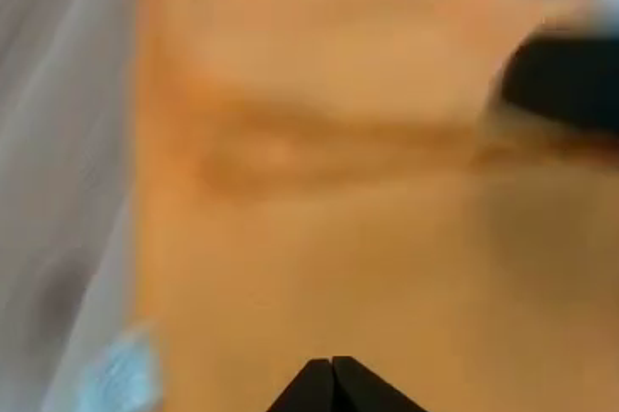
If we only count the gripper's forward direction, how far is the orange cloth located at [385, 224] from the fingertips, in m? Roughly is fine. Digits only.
0.09

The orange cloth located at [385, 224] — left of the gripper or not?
no

